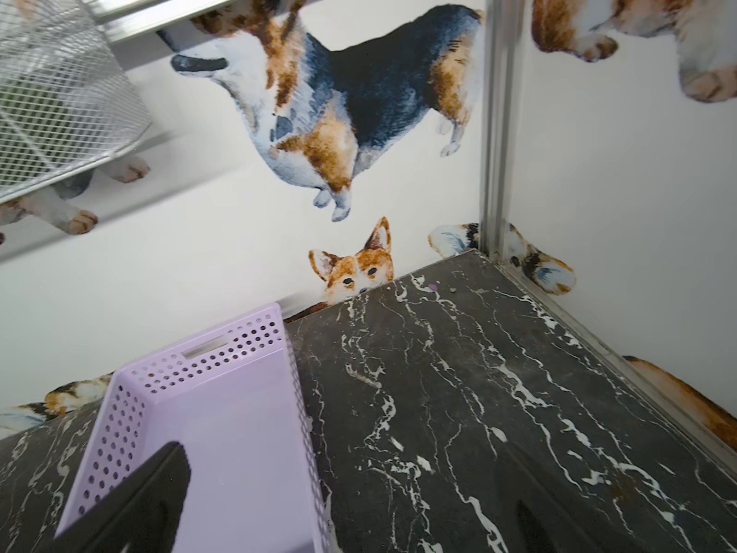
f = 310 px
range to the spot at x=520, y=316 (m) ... 0.454
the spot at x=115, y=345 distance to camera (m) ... 0.485
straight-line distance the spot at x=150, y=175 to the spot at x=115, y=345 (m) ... 0.294
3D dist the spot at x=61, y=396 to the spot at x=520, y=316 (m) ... 0.777
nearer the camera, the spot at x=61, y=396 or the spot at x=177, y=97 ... spot at x=177, y=97
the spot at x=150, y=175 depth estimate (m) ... 0.378
